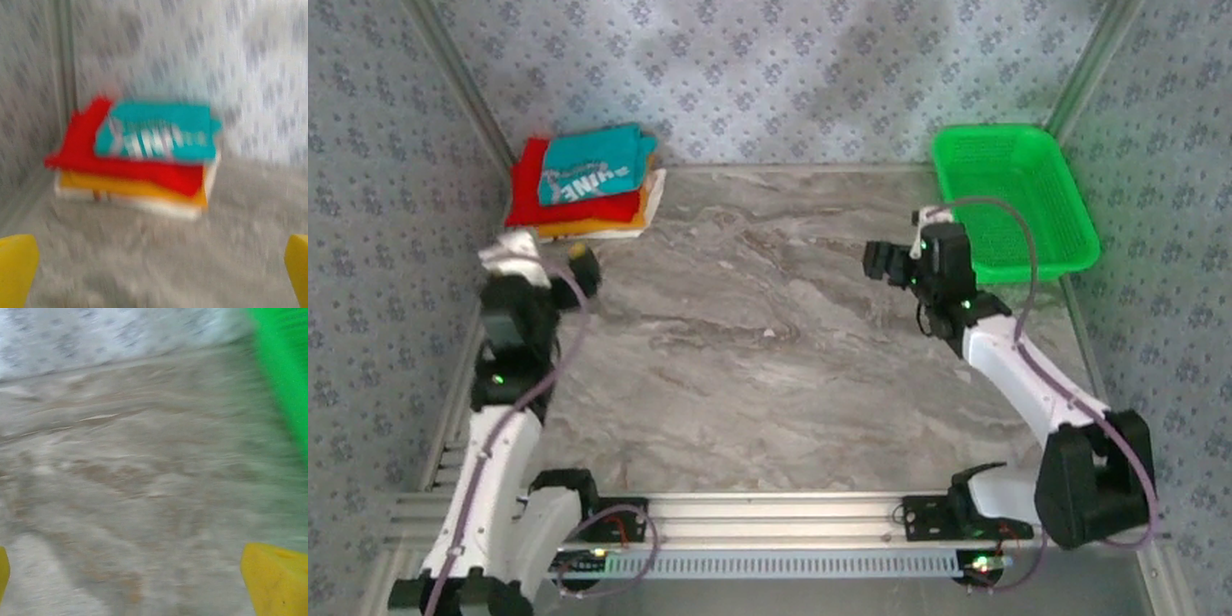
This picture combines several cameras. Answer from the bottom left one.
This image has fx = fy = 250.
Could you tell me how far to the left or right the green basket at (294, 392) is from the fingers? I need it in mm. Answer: right by 153
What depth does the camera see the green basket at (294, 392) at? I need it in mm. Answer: 221
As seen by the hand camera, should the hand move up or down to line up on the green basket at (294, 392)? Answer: up
